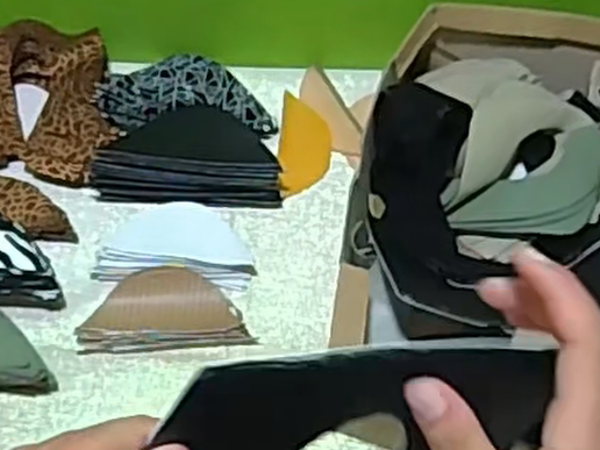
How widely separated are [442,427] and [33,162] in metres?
0.470

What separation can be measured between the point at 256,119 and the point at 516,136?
0.211 meters

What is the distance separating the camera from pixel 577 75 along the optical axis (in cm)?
71.3

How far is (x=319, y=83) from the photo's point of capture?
77.2 cm

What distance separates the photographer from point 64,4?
0.722 meters

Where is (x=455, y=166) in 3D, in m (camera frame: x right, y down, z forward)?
(0.109, -0.041, 0.635)

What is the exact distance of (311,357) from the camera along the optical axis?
305 mm

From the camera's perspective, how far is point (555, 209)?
23.45 inches

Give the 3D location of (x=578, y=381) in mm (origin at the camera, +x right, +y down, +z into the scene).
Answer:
(95, 54, 312)

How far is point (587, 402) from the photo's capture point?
0.311m

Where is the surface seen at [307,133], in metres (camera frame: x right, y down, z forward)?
(0.005, -0.077, 0.738)

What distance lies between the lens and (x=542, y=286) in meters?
0.319

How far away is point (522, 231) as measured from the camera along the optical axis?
60.4cm

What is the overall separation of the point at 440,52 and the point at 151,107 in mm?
241

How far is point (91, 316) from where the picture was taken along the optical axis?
63.3cm
